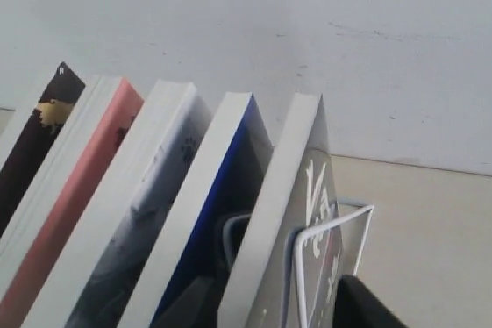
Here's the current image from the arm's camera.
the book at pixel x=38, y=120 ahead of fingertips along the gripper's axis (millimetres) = 123
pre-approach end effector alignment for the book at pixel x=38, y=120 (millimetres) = left by 122 and up by 28
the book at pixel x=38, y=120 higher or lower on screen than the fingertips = higher
